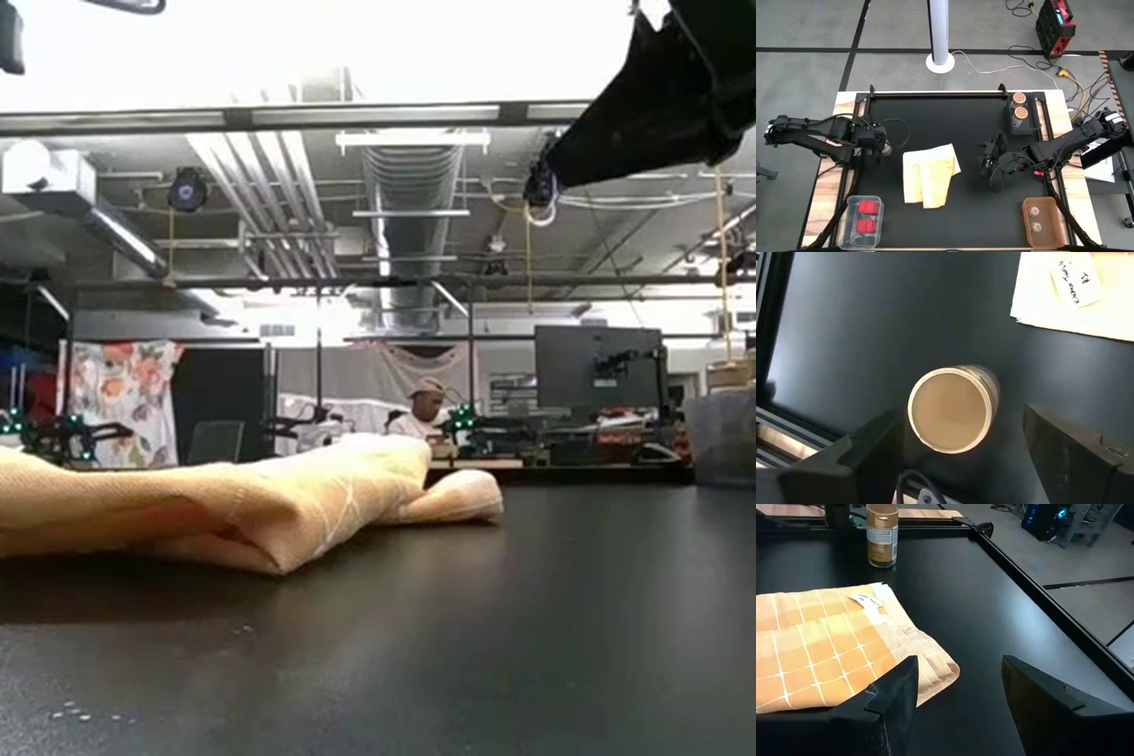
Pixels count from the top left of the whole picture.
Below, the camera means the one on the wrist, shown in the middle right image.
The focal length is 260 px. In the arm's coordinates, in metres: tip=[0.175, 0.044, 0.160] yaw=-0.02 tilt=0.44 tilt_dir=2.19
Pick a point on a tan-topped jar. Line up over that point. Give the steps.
Tan-topped jar: pixel (952, 409)
Where the gripper would land: (983, 398)
Error right in the picture: about -0.021 m
Error up in the picture: about -0.008 m
Picture right, in the arm's axes = (cos(yaw), sin(yaw)) = (cos(-0.02), sin(-0.02)) = (1.000, -0.020)
Picture up, in the arm's axes = (-sin(yaw), cos(yaw)) = (0.020, 1.000)
Move = error right * picture right + error up * picture up = -0.021 * (1.000, -0.020) + (-0.008) * (0.020, 1.000) = (-0.021, -0.008) m
Goal = tip + move = (0.175, 0.044) + (-0.021, -0.008) = (0.154, 0.036) m
Length of the move = sqrt((-0.021)^2 + (-0.008)^2) = 0.022 m
Lined up already (within 0.02 m)? 0.022 >= 0.02, so no
